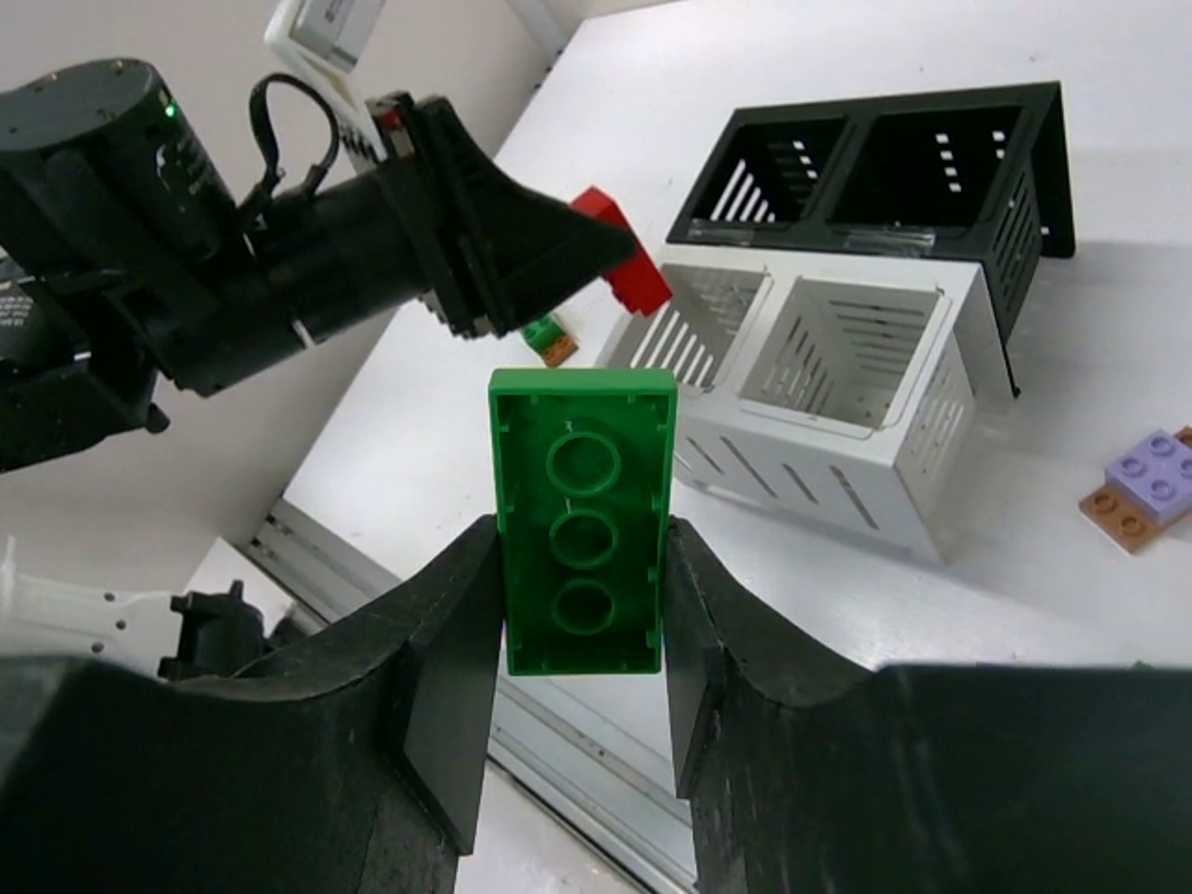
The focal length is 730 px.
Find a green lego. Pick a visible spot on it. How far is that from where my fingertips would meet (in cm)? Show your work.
Where the fingertips would meet: at (583, 535), depth ≈ 14.9 cm
Green lego: at (582, 436), depth ≈ 12.5 cm
Forward = object depth - fingertip depth = 12.5 - 14.9 = -2.4 cm
Right of the fingertips ≈ 0.1 cm
Down from the fingertips ≈ -2.0 cm
Total distance = sqrt(forward^2 + right^2 + down^2) = sqrt((-2.4)^2 + 0.1^2 + (-2.0)^2) = 3.1 cm
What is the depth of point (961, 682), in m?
0.033
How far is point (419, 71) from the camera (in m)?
0.834
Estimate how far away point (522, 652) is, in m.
0.147
